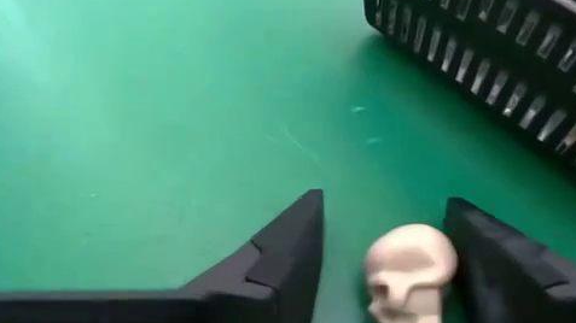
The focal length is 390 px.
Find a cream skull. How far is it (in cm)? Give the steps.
Location: (411, 272)
Opposite edges: (368, 293), (442, 293)
Size in the image = 442 − 368 = 74 px
Real size ≈ 1.7 cm
Distance = focal length × real size ÷ size in the image = 390 × 1.7 ÷ 74 = 9.0 cm
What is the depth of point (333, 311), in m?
0.096
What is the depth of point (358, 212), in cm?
11.1
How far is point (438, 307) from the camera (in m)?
0.089
